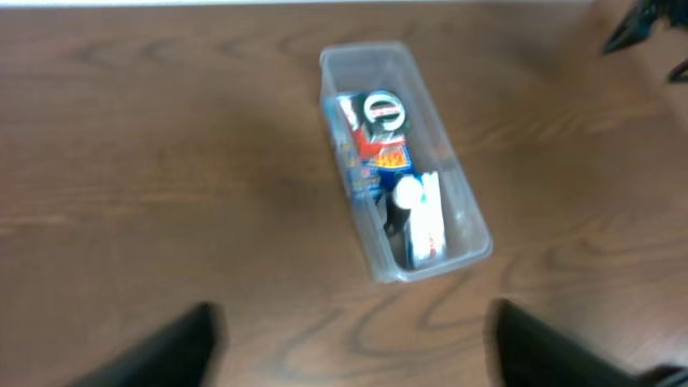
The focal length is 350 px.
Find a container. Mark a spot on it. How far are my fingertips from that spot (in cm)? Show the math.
Where the fingertips would meet: at (343, 317), depth ≈ 9.5 cm
Container: at (367, 68), depth ≈ 51.5 cm
Forward = object depth - fingertip depth = 51.5 - 9.5 = 42.0 cm
Right of the fingertips ≈ 3.0 cm
Down from the fingertips ≈ -22.0 cm
Total distance = sqrt(forward^2 + right^2 + down^2) = sqrt(42.0^2 + 3.0^2 + (-22.0)^2) = 47.5 cm
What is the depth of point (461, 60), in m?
0.66
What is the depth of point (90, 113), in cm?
47.1
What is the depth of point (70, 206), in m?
0.42
